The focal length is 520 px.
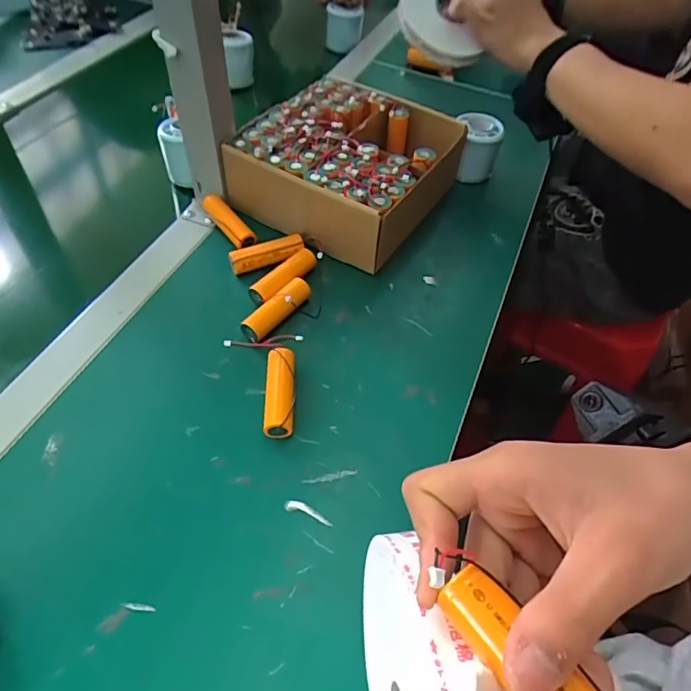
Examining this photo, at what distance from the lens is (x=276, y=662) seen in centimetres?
30.7

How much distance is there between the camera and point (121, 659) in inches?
12.02

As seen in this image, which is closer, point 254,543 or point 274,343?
point 254,543

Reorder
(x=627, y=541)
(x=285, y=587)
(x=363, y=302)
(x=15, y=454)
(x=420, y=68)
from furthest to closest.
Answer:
(x=420, y=68)
(x=363, y=302)
(x=15, y=454)
(x=285, y=587)
(x=627, y=541)

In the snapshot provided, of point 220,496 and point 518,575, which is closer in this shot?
point 518,575

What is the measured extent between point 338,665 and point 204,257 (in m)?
0.363

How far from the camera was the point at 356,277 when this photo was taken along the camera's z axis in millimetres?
505

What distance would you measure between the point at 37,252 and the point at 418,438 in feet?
2.270

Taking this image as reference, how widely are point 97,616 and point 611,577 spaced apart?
29.7cm

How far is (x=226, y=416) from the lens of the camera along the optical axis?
40.5 centimetres

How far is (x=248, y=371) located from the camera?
429mm

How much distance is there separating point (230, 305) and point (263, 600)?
0.824 feet

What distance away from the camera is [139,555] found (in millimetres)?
339

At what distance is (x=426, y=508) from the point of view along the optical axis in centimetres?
19.5

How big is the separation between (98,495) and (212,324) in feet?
0.540

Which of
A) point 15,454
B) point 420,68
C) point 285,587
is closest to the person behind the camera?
point 285,587

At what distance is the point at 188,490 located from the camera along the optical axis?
0.365m

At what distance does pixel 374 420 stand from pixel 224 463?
0.119 meters

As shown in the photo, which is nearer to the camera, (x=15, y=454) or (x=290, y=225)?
(x=15, y=454)

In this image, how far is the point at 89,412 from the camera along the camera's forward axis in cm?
39.7

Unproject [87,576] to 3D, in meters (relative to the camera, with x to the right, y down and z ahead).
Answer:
(-0.164, 0.147, 0.331)

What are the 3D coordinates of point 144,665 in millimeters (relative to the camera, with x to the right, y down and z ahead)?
(-118, 188, 304)

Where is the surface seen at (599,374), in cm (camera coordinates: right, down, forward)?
(39.2, 4.5, 79.9)
